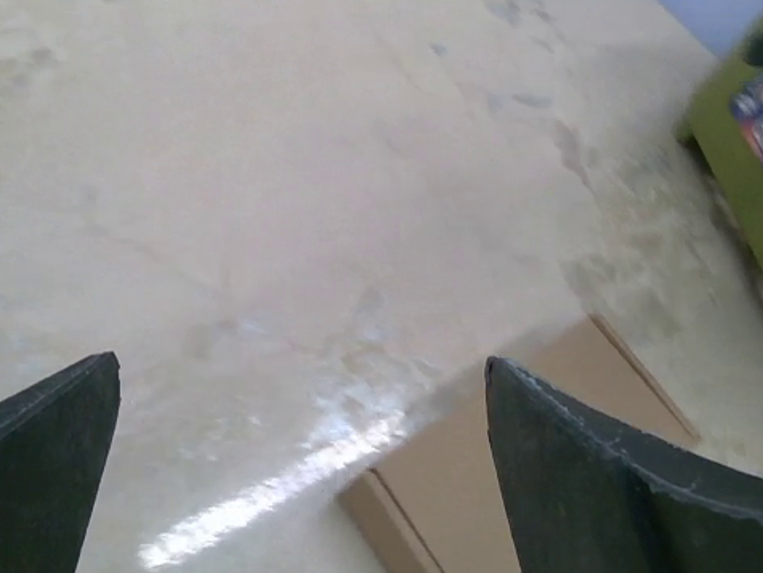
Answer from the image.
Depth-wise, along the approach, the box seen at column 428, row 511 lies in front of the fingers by 2.9 cm.
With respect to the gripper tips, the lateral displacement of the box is 5.3 cm to the right.
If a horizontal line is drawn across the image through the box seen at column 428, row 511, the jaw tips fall above it.
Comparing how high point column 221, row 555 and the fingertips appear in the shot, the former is lower.
